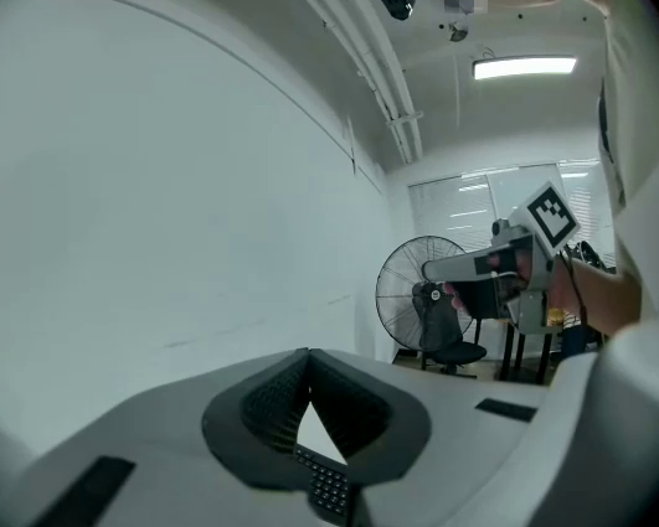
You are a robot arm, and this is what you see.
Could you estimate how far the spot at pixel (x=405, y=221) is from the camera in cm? 238.9 cm
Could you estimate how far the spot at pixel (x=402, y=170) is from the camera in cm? 237.0 cm
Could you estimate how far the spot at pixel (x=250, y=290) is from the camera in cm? 52.3 cm
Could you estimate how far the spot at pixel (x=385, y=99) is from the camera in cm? 129.2 cm
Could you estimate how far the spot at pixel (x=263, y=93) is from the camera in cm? 59.7 cm
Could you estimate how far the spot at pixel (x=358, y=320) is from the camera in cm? 118.2 cm
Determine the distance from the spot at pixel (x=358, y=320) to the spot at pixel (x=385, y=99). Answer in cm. 181.8 cm
